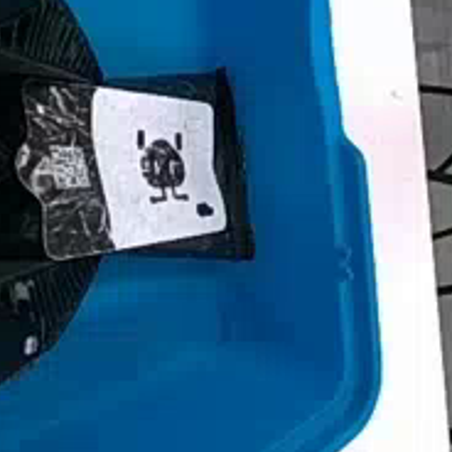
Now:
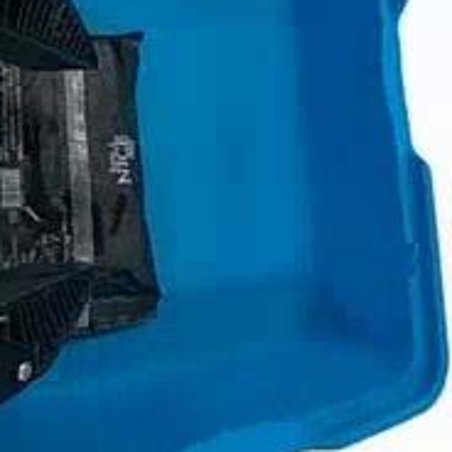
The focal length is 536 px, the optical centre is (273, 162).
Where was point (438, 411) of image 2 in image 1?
hidden
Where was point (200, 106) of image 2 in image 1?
hidden
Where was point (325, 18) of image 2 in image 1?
out of view
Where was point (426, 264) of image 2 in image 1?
[359, 269]
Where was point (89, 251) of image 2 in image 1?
out of view
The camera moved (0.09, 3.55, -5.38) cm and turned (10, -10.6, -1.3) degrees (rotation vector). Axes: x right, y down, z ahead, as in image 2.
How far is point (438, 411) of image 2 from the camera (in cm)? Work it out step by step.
Match in image 1: hidden, so can't triangulate
Depth by eye ≈ 36.0 cm
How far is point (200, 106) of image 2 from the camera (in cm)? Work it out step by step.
Match in image 1: hidden, so can't triangulate
Depth by eye ≈ 28.8 cm
